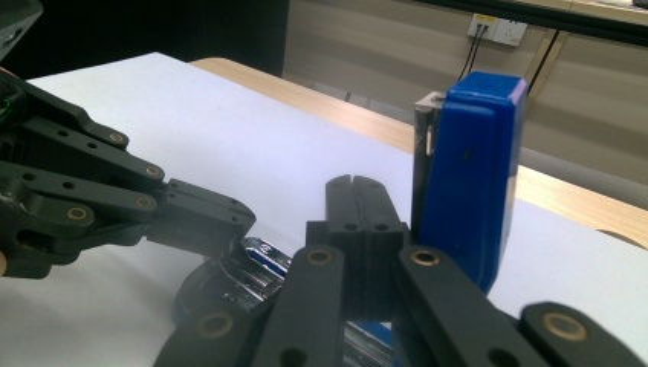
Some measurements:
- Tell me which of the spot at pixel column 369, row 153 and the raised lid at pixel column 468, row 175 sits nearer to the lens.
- the raised lid at pixel column 468, row 175
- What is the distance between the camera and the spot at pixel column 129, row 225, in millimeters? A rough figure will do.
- 119 mm
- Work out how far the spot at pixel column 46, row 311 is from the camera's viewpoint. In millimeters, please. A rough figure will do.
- 155 mm
